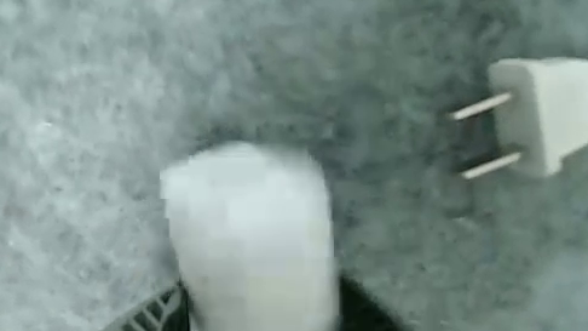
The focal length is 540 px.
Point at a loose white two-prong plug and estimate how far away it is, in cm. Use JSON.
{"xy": [554, 113], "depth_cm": 10.7}
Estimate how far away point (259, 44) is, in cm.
11.1
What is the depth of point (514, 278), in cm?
13.3
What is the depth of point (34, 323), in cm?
12.7
